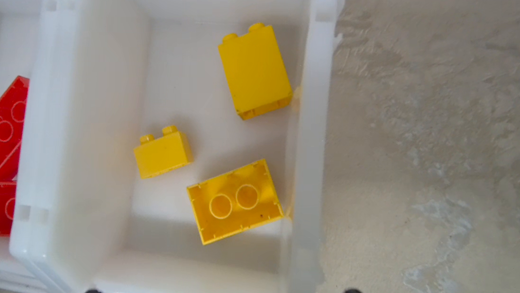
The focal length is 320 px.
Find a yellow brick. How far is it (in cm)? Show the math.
Position in the image: (235, 202)
Opposite edges: (194, 216), (274, 187)
Size in pixels = sqrt((274 - 194)^2 + (216 - 187)^2) = 85 px
Physical size ≈ 4.8 cm
Distance = focal length * physical size / size in pixels = 320 * 4.8 / 85 = 18.1 cm
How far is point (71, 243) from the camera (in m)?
0.154
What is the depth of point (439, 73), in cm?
19.0
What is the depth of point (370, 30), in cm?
19.8
